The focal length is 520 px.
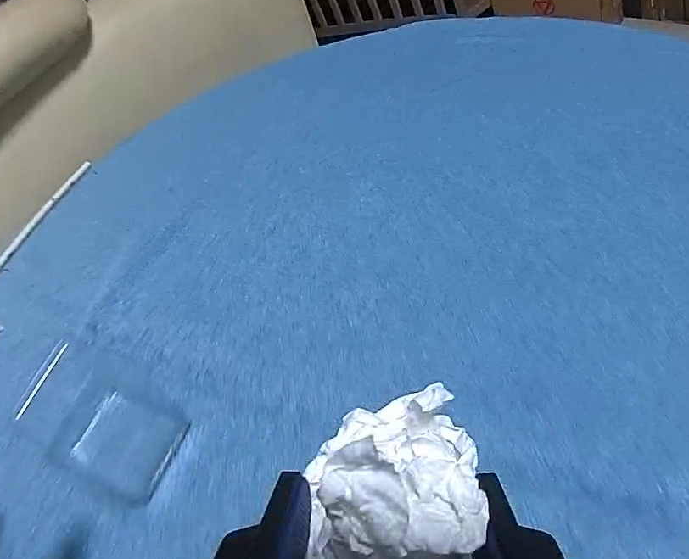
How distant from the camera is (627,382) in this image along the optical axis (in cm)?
16.1

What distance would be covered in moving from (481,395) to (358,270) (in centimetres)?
9.6

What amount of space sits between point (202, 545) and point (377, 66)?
410 mm

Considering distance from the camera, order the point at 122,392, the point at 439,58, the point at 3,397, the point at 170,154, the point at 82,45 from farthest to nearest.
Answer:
the point at 82,45 > the point at 170,154 > the point at 439,58 > the point at 3,397 > the point at 122,392

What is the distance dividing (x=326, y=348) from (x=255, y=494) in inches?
2.77

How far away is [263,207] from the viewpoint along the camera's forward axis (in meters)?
0.329

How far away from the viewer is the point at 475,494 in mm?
98

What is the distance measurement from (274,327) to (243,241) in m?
0.084

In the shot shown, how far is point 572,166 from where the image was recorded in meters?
0.257

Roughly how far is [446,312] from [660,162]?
15.0 centimetres

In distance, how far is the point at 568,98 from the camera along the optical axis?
310mm

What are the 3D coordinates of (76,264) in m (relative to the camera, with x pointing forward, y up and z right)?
(0.390, 0.018, -0.220)

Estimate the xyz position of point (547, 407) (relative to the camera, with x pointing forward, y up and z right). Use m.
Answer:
(0.167, -0.043, 0.070)

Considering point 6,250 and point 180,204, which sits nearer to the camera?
point 180,204

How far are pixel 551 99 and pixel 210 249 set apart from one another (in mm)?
241

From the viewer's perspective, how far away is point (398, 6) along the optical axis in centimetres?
184.2

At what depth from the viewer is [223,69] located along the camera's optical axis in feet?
2.318

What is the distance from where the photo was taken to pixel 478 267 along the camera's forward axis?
0.226 metres

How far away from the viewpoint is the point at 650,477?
135 millimetres

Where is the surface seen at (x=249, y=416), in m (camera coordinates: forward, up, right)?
(0.211, -0.057, -0.040)

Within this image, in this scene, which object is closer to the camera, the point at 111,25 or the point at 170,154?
the point at 170,154

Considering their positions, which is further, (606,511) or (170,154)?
(170,154)

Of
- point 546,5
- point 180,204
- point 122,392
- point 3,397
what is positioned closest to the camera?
point 122,392
